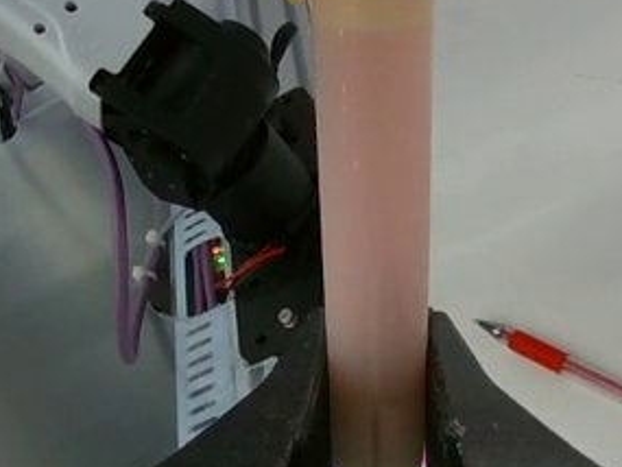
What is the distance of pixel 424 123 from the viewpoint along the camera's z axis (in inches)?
3.96

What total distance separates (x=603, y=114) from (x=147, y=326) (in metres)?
0.307

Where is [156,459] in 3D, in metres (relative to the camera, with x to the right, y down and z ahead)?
(-0.085, 0.126, 0.487)

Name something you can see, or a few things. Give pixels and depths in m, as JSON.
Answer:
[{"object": "pale pink pen", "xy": [367, 195], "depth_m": 0.102}, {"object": "red pen", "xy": [603, 389], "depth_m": 0.371}]

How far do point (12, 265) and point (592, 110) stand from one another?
443 millimetres

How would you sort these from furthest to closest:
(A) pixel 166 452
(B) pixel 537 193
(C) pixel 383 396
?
(A) pixel 166 452
(B) pixel 537 193
(C) pixel 383 396

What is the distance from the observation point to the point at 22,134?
771 millimetres

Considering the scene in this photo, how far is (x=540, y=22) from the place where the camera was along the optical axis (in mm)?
518

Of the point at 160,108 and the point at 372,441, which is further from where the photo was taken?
the point at 160,108

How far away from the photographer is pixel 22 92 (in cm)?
80.1

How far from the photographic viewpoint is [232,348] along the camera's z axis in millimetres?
499

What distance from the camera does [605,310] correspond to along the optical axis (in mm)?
391

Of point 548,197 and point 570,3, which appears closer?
point 548,197

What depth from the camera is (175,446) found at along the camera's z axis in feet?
1.591

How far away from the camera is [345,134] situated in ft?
0.324

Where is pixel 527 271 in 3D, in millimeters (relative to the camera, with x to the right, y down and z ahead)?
(110, 19, 425)

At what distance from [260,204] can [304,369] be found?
0.374 m

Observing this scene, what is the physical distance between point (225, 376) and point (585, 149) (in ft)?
0.776
